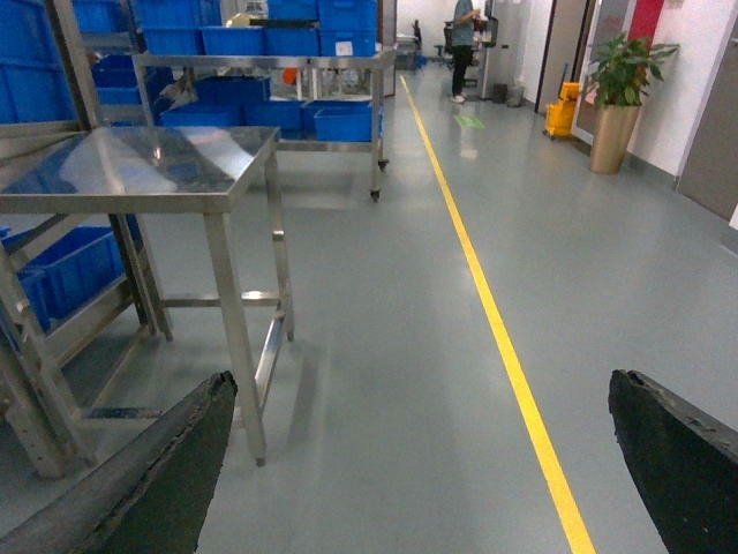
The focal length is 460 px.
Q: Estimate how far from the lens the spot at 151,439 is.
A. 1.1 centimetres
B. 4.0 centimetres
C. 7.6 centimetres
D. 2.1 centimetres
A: C
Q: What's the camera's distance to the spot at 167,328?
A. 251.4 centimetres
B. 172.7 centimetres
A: B
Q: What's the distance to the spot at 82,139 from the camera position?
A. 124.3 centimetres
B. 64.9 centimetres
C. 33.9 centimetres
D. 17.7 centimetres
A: A
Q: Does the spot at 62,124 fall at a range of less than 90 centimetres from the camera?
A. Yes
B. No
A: B
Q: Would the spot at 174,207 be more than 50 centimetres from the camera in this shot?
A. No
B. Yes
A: B
